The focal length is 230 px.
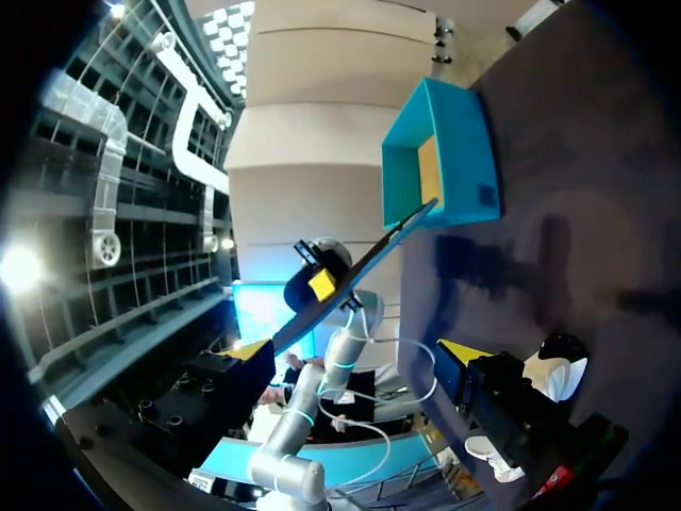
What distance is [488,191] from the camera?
0.354m

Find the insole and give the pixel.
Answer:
(367, 266)

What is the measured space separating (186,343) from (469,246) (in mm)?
6456

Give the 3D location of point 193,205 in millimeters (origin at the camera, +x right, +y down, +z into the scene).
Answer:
(-4522, -1561, 4913)

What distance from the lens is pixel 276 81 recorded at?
4.526 ft

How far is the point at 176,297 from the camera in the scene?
14.733 ft

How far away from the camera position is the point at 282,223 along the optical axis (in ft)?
5.825

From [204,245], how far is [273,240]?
497.9cm

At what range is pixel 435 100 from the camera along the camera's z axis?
13.03 inches

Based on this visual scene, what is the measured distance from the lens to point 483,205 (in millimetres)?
354

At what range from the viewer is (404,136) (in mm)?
609

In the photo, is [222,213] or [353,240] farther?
[222,213]

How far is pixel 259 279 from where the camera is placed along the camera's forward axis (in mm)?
1963

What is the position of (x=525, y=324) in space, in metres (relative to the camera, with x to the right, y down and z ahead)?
(0.299, 0.110, 0.300)

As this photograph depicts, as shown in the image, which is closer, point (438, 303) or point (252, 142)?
point (438, 303)

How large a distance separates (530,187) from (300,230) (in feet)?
5.716

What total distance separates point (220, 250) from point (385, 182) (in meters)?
6.912

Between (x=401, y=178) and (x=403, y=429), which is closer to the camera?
(x=401, y=178)
